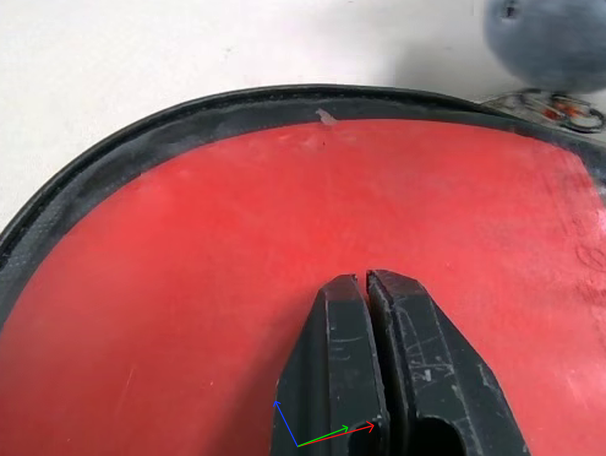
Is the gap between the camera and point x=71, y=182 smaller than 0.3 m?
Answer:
yes
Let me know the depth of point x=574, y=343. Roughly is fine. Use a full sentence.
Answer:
Along the camera's viewing axis, point x=574, y=343 is 0.10 m out.
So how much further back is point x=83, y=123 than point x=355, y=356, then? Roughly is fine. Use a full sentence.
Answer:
The camera's distance to point x=83, y=123 is greater than its distance to point x=355, y=356 by 0.11 m.
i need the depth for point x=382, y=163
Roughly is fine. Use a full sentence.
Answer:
The distance from the camera to point x=382, y=163 is 0.13 m.
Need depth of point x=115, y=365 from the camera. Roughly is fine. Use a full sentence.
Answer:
The distance between the lens and point x=115, y=365 is 0.10 m.
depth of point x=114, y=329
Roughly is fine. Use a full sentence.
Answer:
The distance from the camera to point x=114, y=329 comes out to 0.10 m.
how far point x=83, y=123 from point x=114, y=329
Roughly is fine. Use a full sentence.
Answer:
The estimated distance from point x=114, y=329 to point x=83, y=123 is 0.11 m.
